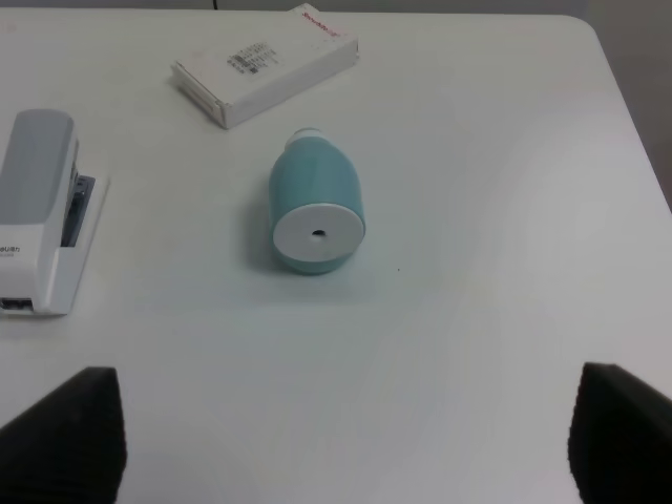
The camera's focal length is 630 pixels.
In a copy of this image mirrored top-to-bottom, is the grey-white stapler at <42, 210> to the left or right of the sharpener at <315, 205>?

Left.

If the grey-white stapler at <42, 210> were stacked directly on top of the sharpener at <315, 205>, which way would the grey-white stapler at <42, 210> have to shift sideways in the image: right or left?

Right.

